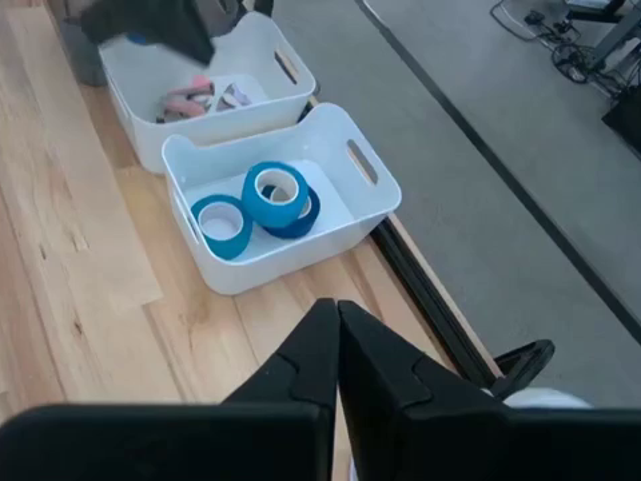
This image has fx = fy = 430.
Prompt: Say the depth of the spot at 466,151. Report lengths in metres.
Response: 1.943 metres.

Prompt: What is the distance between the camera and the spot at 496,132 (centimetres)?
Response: 207.9 centimetres.

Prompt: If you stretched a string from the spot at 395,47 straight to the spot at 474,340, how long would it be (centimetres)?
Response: 209.9 centimetres.

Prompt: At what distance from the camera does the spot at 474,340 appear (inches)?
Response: 17.2 inches.

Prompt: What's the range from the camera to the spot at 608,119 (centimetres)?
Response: 236.7 centimetres.

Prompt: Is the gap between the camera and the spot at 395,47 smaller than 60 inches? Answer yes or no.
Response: No.

